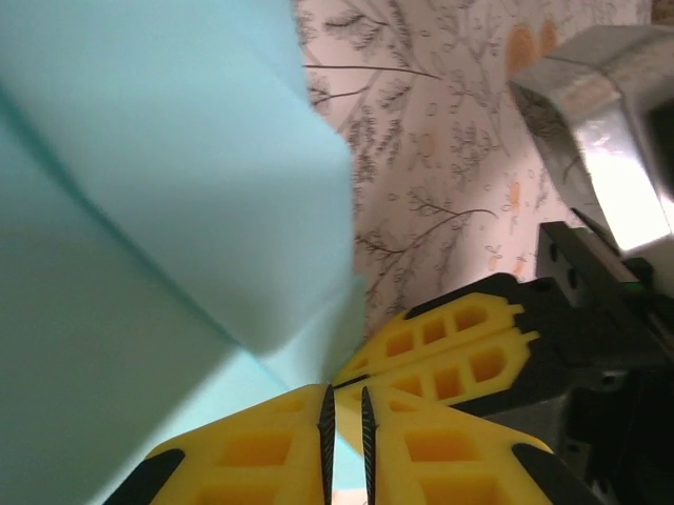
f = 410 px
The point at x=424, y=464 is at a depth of 0.058 m.
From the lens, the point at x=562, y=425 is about 0.094 m away.
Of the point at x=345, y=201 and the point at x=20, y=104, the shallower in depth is the point at x=20, y=104.
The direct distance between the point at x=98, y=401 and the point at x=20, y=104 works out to 0.058 m.
